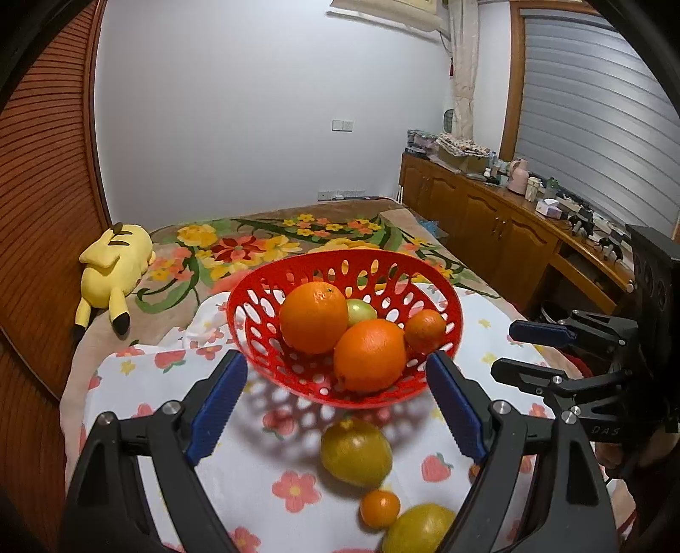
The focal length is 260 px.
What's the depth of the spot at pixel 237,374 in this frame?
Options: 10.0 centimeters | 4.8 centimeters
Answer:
10.0 centimeters
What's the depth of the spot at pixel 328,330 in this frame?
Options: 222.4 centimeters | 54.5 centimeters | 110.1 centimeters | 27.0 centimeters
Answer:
27.0 centimeters
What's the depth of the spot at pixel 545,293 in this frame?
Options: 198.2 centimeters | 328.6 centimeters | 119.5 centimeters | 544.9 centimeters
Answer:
119.5 centimeters
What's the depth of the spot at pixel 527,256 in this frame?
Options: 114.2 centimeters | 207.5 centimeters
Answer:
114.2 centimeters
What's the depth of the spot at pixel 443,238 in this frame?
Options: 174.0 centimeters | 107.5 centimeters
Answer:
174.0 centimeters
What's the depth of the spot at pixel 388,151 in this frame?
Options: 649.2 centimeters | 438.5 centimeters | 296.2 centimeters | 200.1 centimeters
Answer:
200.1 centimeters
